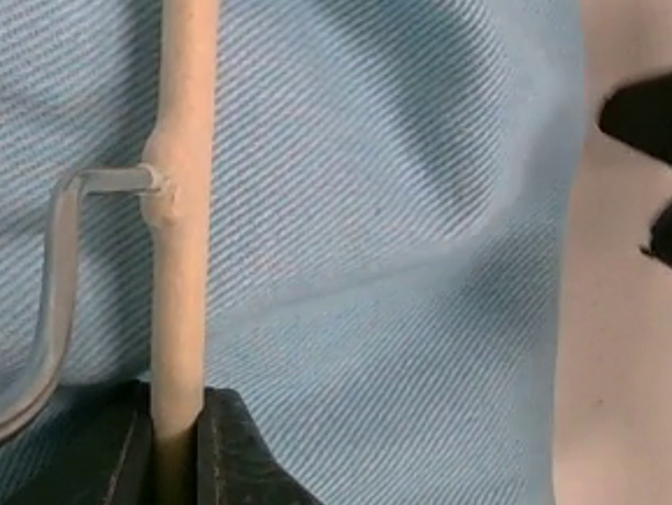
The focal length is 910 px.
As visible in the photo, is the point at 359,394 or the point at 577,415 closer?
the point at 359,394

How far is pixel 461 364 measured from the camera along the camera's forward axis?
209 millimetres

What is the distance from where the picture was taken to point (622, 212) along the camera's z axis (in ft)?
0.899

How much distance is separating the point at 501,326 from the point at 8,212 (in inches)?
4.91

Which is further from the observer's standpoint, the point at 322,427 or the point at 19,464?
the point at 322,427

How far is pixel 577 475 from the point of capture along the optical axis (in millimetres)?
272

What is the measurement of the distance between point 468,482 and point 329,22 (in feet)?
0.358

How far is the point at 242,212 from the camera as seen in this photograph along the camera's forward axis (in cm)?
15.3

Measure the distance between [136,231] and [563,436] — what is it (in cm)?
16.7

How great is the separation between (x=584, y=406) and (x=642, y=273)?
1.78 inches

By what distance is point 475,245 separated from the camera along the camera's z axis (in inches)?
8.02

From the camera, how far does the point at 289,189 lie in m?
0.160

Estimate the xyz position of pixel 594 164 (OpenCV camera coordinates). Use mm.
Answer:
(70, -24, 262)

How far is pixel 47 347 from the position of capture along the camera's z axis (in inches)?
5.10

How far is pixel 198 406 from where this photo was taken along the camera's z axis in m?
0.129

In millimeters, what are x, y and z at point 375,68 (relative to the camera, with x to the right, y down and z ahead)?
(7, -34, 175)

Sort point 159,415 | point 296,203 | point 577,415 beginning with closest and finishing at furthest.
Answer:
1. point 159,415
2. point 296,203
3. point 577,415

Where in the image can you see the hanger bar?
(184, 82)
